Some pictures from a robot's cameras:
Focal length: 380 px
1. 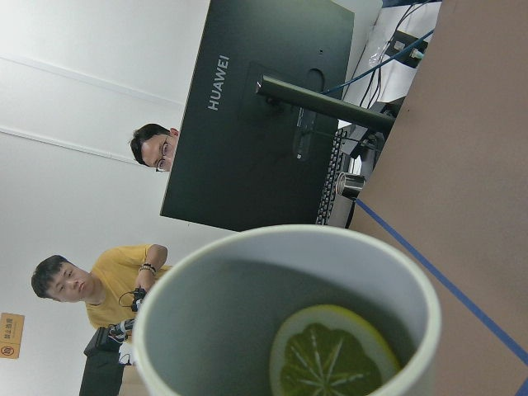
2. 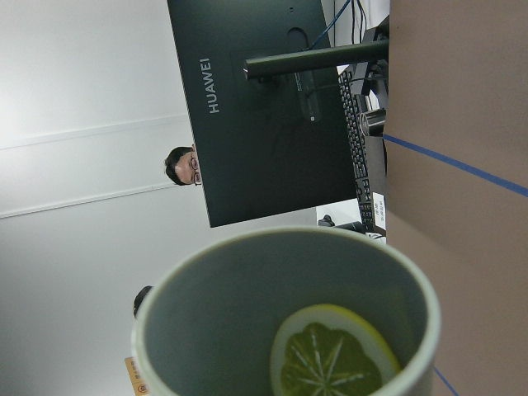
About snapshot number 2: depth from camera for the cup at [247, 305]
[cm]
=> 15
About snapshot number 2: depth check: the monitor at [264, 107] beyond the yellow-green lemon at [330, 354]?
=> yes
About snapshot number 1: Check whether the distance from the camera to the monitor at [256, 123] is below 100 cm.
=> yes
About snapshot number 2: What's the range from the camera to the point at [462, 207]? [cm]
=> 54
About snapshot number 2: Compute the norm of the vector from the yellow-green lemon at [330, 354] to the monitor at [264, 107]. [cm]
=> 67
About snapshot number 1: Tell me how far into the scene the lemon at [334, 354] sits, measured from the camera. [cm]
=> 14
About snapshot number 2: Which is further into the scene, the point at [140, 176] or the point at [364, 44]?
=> point at [140, 176]
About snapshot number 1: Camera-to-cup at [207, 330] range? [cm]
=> 14
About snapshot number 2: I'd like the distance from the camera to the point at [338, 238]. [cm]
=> 14
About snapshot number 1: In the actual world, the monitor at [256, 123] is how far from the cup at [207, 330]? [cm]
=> 64
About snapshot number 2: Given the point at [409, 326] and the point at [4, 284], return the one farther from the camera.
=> point at [4, 284]
